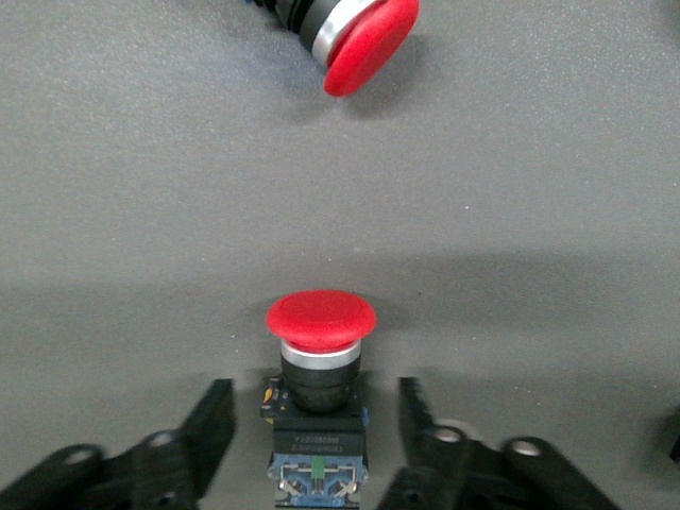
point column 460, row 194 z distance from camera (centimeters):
16
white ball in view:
0
